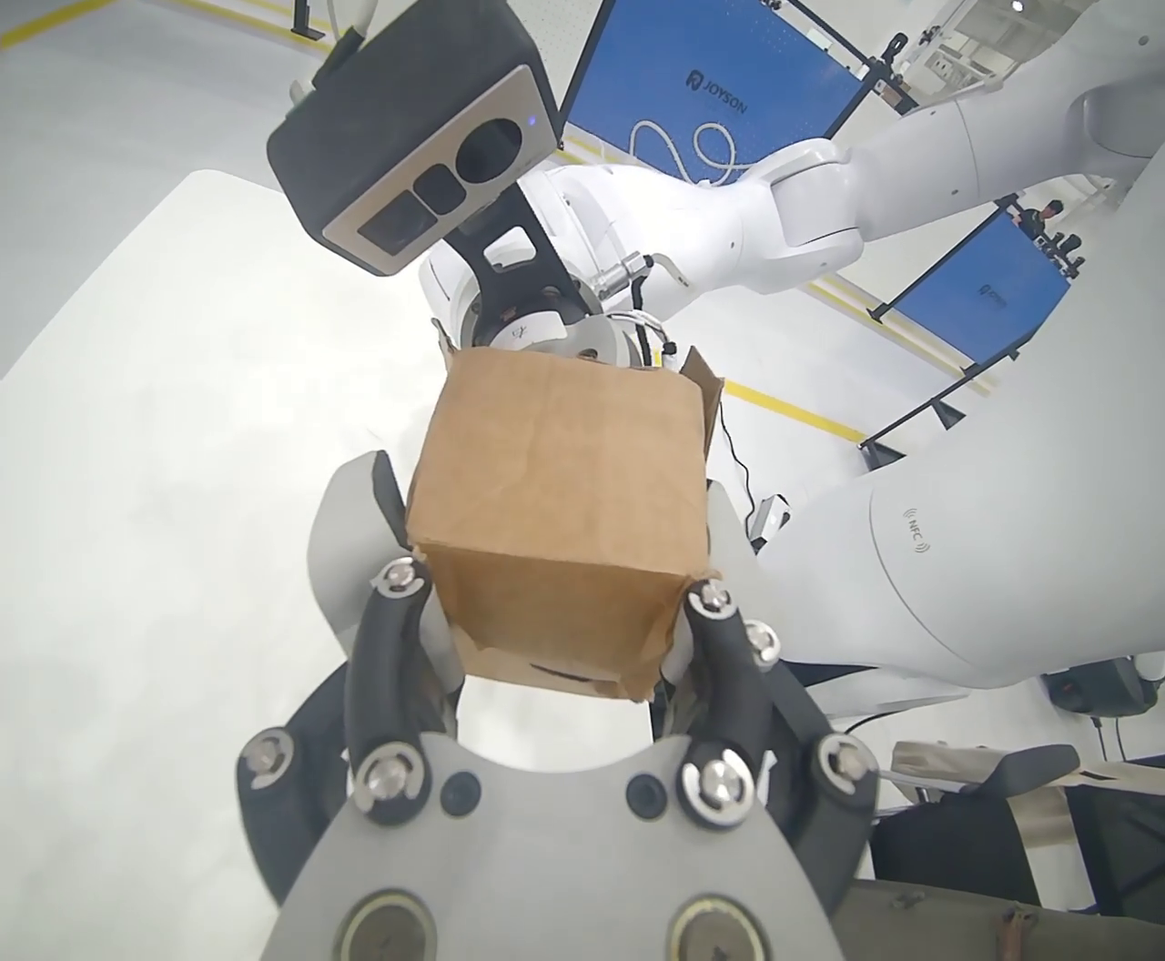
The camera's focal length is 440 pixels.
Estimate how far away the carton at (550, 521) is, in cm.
10.2
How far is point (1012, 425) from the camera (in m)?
0.292
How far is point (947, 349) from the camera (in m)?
3.600
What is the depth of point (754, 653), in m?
0.084
